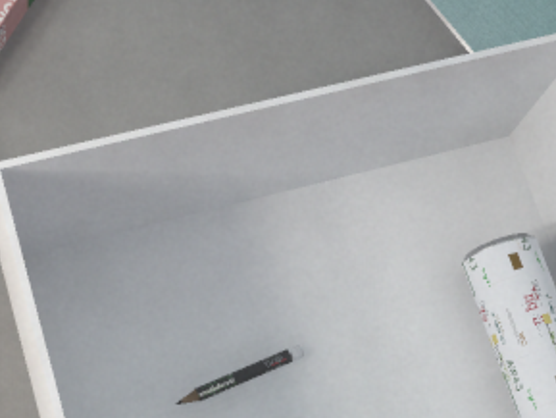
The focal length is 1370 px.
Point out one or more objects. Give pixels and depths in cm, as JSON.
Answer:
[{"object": "pencil", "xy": [243, 374], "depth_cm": 90.2}, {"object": "can", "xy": [533, 339], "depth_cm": 89.6}]

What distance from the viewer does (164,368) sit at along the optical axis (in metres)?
0.903

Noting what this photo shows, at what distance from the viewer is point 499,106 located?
93.0cm

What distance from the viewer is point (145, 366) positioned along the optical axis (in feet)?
2.958

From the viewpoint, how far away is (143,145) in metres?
0.790

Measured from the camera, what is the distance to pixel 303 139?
0.868m

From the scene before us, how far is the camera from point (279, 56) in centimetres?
99.8

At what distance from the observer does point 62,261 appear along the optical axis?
917 millimetres

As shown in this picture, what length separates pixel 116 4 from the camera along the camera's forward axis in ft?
3.251
